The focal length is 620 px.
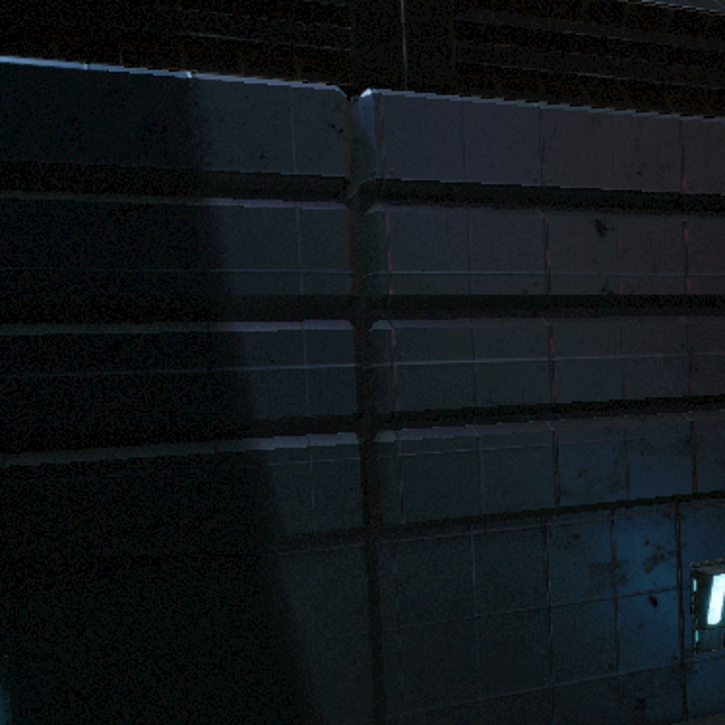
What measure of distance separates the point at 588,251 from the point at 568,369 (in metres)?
1.08

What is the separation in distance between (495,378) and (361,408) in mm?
1225

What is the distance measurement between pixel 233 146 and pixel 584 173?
314 cm

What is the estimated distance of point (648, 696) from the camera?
5971 millimetres

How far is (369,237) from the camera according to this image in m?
5.29

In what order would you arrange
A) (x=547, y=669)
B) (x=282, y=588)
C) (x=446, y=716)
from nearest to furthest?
(x=282, y=588) < (x=446, y=716) < (x=547, y=669)

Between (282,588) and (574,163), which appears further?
(574,163)

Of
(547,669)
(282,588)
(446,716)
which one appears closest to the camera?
(282,588)

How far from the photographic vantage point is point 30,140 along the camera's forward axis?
4394 millimetres

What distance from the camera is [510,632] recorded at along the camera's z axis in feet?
18.1

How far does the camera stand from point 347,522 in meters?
4.89

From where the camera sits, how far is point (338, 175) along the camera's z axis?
5.18 metres

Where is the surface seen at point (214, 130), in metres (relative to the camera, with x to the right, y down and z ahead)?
(-1.15, -1.73, 4.87)

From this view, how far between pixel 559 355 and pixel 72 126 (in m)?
4.32

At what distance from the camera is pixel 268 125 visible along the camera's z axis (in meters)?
5.03

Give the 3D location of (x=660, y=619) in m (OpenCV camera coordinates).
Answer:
(2.88, 2.53, 6.10)

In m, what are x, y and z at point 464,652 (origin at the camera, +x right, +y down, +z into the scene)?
(0.89, 2.59, 5.35)

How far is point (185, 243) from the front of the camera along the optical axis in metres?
4.69

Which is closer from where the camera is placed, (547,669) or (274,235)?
(274,235)

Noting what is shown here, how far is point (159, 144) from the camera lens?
4.71 metres

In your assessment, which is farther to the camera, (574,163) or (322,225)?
(574,163)

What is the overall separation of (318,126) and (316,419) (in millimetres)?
2314

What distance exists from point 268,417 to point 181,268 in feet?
4.26
